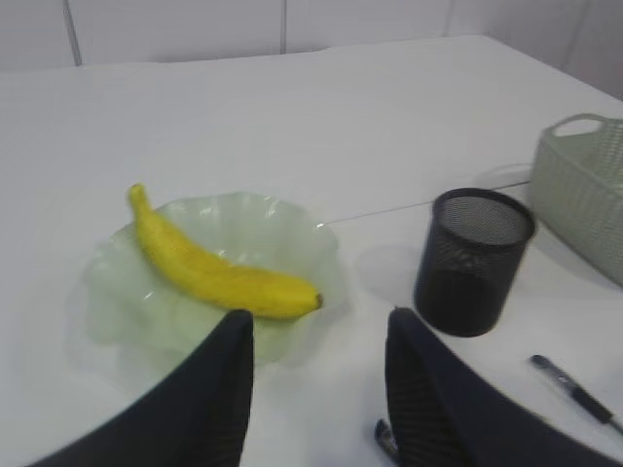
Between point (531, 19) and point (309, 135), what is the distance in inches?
29.71

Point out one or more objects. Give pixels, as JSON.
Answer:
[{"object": "black mesh pen holder", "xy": [474, 257]}]

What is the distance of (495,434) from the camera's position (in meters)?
0.068

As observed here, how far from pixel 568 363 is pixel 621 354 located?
5.2 cm

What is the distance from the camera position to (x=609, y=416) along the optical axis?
357mm

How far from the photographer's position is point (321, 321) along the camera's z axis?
431 millimetres

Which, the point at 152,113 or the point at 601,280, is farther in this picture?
the point at 152,113

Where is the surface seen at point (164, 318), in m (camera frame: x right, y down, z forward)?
(-0.130, 0.089, 0.424)

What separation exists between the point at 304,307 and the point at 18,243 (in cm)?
32.0

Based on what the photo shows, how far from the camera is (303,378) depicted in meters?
0.383

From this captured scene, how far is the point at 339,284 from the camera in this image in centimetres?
42.7

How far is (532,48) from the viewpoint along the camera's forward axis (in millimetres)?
1197

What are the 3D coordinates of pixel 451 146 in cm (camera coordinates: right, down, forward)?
(20.5, -10.5, 70.5)

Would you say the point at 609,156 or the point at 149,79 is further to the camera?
the point at 149,79

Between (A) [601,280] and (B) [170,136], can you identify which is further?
(B) [170,136]

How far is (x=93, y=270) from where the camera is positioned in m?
0.410

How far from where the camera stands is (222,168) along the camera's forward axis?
63.9 cm

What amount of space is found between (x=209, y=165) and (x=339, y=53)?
0.528 m
